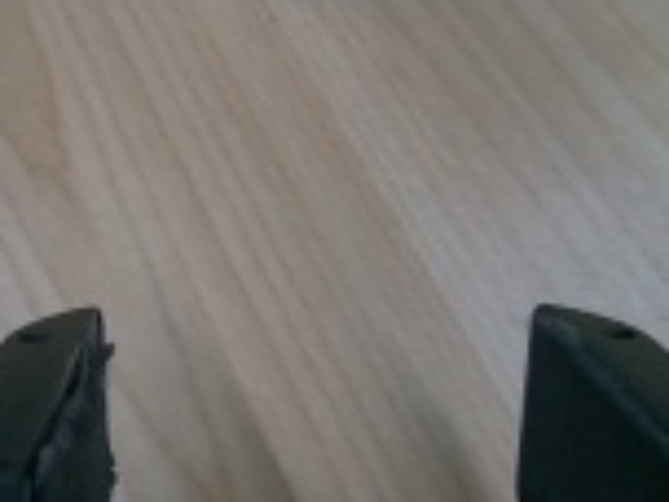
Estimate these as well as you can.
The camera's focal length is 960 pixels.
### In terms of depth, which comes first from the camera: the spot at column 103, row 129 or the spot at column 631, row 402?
spot at column 631, row 402

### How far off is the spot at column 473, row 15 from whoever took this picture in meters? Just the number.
0.145

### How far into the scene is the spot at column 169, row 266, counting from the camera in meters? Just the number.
0.130

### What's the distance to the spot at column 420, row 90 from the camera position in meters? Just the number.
0.140

